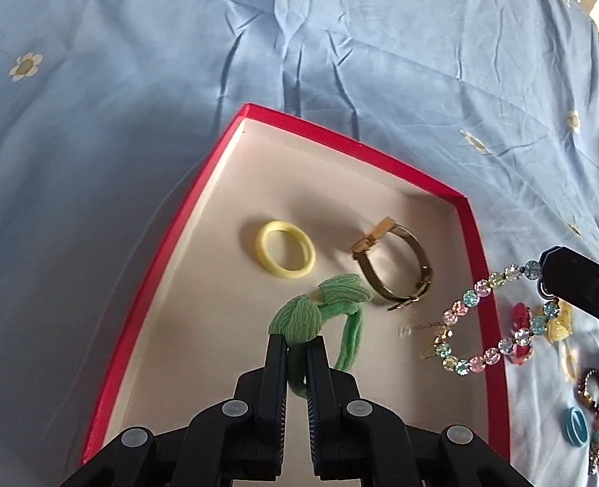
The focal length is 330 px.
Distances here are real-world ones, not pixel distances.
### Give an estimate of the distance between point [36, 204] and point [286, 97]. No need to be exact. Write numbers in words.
Two hundred sixty-three millimetres.

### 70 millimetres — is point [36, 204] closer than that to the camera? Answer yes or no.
No.

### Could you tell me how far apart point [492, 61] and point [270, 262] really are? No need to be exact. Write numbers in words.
Five hundred eight millimetres.

